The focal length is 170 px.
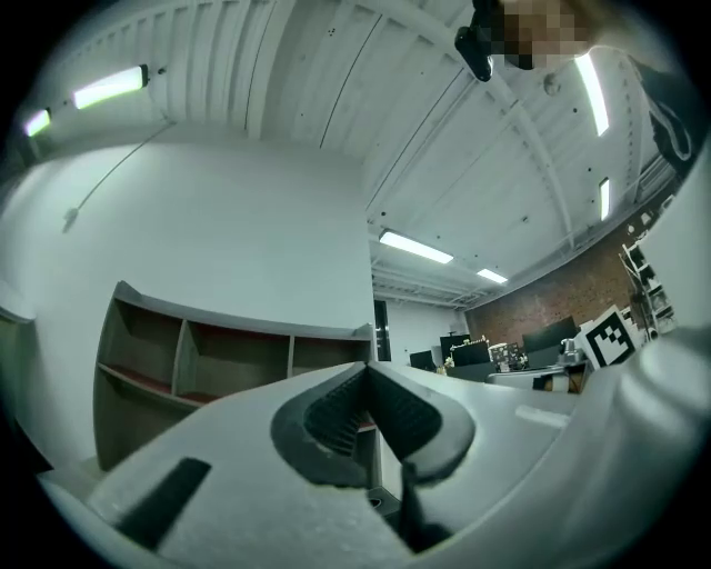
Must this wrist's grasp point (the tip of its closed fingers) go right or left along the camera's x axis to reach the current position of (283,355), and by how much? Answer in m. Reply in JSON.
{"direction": "left", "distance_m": 0.240}

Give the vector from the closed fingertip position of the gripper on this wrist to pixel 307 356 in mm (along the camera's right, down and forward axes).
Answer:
(-172, 185, 410)

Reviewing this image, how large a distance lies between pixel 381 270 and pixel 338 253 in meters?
2.158

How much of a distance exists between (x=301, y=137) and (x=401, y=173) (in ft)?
3.388

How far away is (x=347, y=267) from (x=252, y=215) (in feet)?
1.733

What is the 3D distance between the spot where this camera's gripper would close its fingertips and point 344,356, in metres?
0.510

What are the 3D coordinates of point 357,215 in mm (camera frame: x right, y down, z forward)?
(3, -438, 1011)

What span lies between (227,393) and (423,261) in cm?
311.9

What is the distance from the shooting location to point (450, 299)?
14.411 ft

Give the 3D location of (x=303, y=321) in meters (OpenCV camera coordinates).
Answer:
(-0.198, 0.140, 0.606)

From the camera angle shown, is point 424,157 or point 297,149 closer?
point 297,149

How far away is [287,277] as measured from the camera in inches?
25.62

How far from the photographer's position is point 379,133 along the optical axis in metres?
1.181

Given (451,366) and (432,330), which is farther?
(432,330)

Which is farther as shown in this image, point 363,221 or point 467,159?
point 467,159

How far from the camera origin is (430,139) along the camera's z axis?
119.9 cm

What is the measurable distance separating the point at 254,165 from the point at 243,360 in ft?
3.690

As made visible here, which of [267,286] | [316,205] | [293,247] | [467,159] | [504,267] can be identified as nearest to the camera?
[267,286]

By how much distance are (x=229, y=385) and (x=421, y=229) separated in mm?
2522

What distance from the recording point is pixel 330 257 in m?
0.783

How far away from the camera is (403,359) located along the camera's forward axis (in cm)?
347.5

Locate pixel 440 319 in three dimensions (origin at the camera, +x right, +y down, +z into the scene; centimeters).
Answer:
(235.2, 98.5, 438.2)

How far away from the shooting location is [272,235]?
2.303 feet

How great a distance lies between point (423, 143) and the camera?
1.241m

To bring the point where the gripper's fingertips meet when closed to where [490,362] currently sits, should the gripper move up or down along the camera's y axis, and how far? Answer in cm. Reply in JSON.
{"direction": "down", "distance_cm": 93.0}

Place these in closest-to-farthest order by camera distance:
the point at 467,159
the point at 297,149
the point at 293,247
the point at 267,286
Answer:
the point at 267,286 → the point at 293,247 → the point at 297,149 → the point at 467,159

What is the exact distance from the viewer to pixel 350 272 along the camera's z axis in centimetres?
79.5
